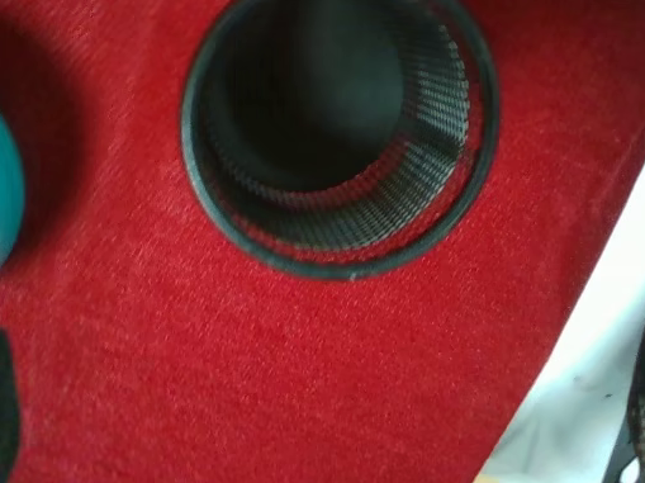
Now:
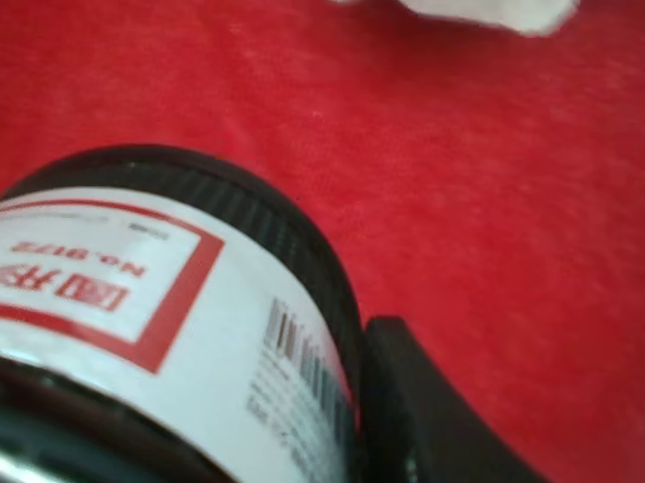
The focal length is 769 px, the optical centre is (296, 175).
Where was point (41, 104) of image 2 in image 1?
out of view
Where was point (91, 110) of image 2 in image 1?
out of view
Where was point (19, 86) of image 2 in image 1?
out of view
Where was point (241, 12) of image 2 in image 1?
out of view
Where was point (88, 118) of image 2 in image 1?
out of view
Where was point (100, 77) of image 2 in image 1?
out of view
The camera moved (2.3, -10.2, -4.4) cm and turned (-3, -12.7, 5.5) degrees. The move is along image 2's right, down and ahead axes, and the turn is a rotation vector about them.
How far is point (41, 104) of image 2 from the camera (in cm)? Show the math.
Same point in image 1: out of view, so can't triangulate
Depth by eye ≈ 33.1 cm
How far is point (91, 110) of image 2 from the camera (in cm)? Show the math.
Same point in image 1: out of view, so can't triangulate
Depth by eye ≈ 33.1 cm
